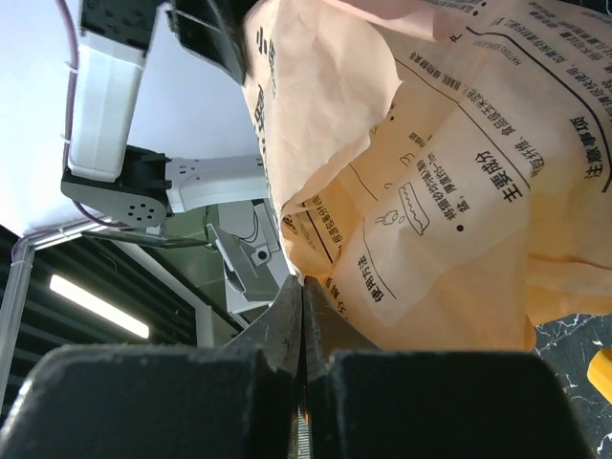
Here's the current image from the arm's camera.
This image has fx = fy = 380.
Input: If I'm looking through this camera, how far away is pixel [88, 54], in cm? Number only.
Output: 33.2
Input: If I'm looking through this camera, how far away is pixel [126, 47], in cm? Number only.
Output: 33.3
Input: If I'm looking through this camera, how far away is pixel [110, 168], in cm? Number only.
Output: 43.5
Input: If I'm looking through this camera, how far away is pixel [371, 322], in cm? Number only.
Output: 13.8
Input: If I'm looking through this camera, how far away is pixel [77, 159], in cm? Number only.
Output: 41.4
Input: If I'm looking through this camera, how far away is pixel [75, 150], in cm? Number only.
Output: 40.7
